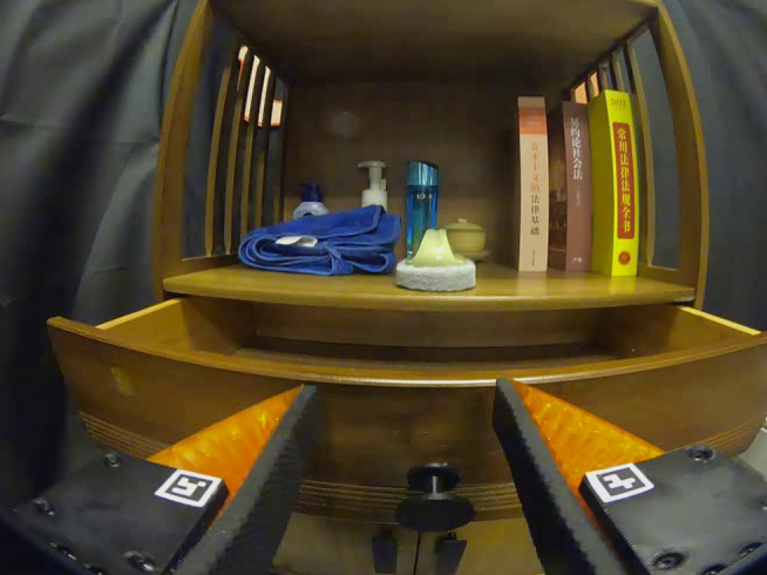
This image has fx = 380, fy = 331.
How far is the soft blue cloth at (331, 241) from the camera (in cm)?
53.4
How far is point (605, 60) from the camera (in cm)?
54.5
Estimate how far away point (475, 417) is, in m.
0.162
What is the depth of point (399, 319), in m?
0.592
